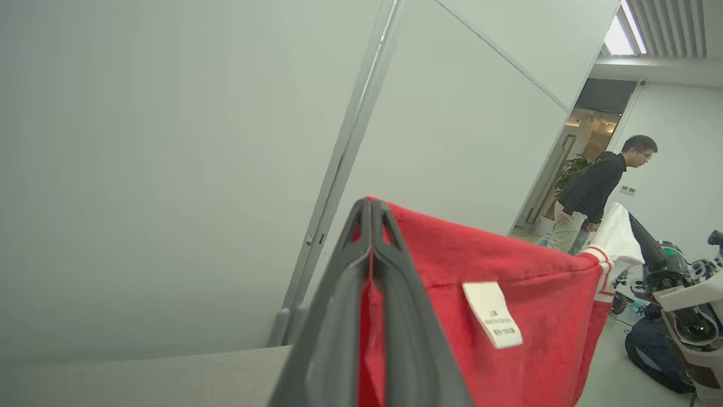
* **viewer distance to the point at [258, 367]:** 46.7 cm.
